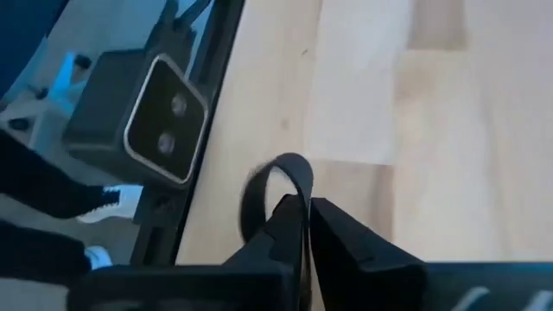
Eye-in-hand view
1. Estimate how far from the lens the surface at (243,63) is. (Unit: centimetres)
17 cm
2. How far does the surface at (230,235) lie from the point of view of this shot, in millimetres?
128 mm
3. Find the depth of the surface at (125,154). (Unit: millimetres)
95 mm
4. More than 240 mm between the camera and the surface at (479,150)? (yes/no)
no
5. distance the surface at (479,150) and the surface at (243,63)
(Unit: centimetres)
13 cm
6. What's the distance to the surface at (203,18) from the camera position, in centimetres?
18 cm
